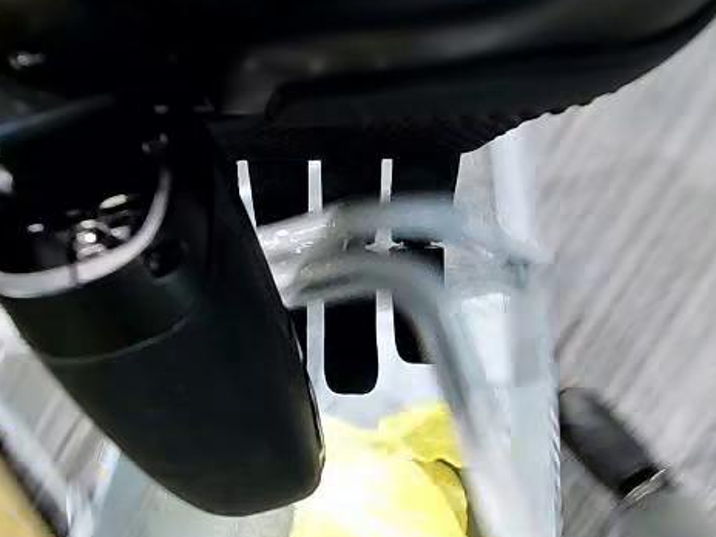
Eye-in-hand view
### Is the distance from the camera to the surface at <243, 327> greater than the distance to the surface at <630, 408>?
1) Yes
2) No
2

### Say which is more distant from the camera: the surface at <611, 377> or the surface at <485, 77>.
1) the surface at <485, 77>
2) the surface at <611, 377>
2

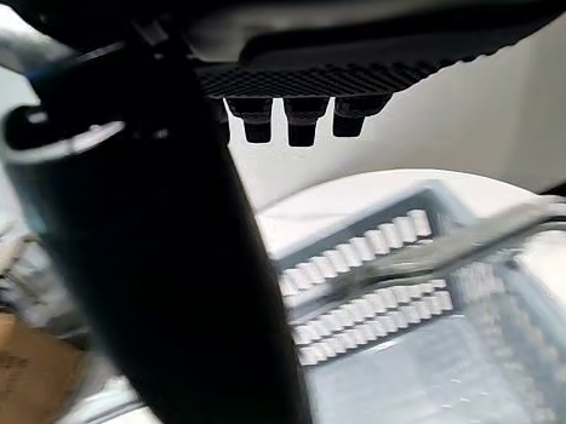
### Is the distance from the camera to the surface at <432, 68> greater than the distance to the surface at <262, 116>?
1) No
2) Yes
1

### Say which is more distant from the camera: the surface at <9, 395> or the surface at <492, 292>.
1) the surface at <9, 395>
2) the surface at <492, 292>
1

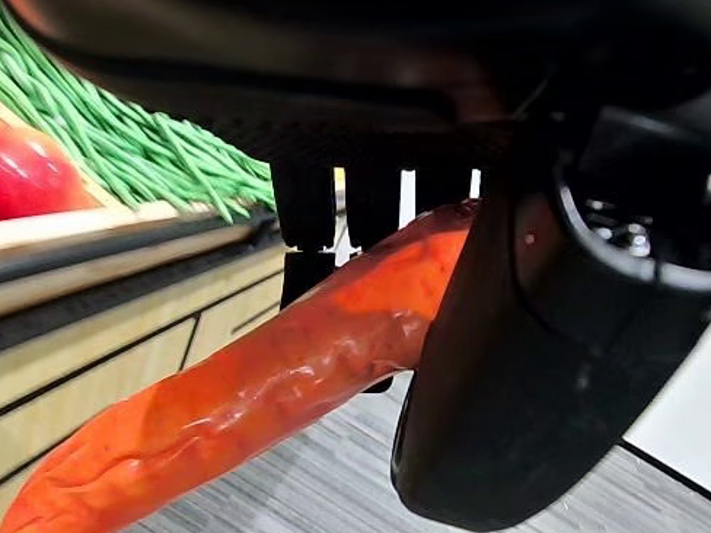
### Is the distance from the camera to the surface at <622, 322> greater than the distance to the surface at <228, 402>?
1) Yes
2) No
2

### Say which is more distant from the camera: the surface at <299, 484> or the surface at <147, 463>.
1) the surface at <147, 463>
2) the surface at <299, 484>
2

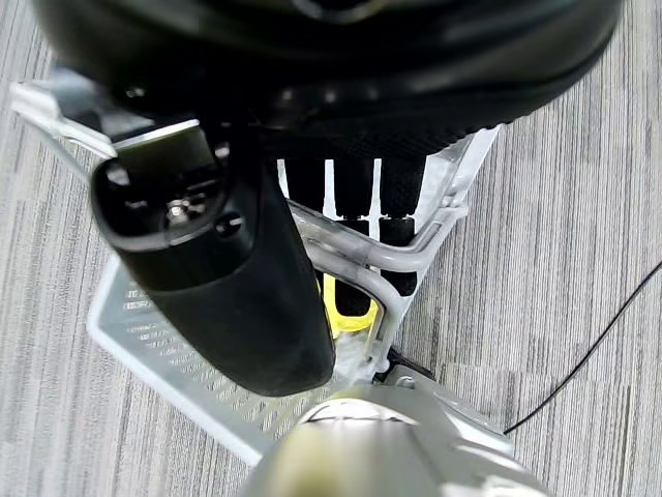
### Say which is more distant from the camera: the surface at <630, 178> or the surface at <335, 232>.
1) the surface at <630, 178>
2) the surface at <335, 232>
1

